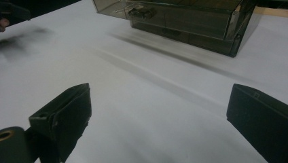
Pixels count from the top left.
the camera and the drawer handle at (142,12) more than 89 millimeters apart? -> Yes
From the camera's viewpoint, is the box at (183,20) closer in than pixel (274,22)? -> Yes
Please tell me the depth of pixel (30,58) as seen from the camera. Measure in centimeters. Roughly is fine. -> 31 centimeters
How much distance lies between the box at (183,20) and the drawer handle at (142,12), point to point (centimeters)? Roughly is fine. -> 6 centimeters
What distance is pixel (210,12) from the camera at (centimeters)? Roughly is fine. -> 15 centimeters
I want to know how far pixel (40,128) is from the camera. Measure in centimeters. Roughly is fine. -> 5 centimeters
